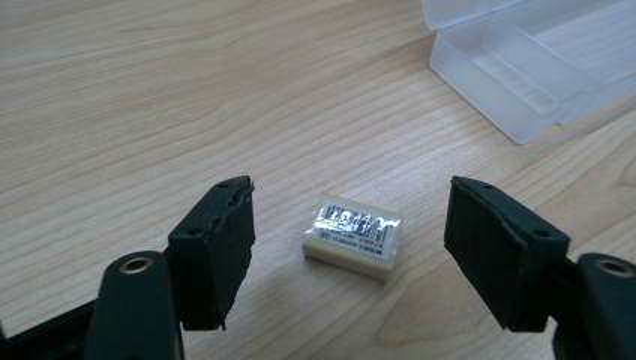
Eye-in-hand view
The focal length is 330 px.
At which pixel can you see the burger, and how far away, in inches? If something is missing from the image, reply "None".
None
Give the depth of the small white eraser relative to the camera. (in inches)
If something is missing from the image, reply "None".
4.5
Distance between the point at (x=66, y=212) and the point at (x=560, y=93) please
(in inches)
9.4
